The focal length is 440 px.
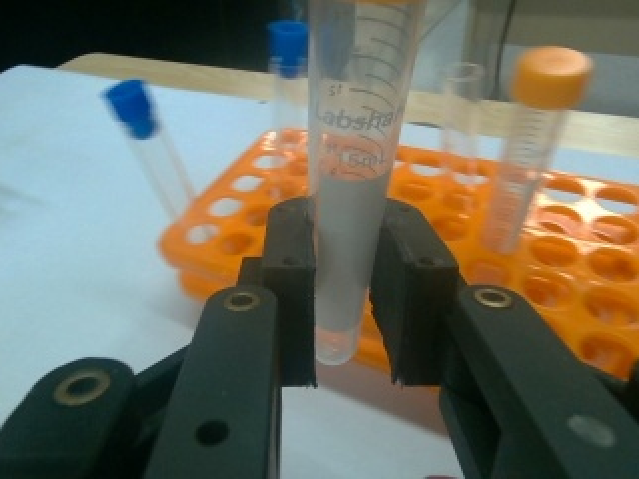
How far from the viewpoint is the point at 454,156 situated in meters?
0.241

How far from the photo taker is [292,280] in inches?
3.05

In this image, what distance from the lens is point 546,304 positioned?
16.9 cm

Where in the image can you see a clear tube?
(356,120)

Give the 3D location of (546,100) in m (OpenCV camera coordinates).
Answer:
(0.070, -0.043, 0.135)

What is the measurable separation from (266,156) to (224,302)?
0.676 feet

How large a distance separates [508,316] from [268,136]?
23.3 centimetres

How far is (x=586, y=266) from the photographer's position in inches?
7.05

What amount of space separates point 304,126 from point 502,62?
1.422 m

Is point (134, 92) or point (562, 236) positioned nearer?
point (134, 92)

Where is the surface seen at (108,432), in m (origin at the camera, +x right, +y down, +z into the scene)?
(-0.025, 0.023, 0.051)

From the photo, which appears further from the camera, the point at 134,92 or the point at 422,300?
the point at 134,92

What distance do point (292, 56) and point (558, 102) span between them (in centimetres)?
10.4

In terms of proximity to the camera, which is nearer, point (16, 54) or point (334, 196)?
point (334, 196)

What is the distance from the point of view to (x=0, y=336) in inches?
9.56

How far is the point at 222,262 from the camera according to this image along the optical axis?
20.2cm

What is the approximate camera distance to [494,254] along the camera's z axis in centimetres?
18.9

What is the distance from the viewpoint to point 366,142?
69 mm
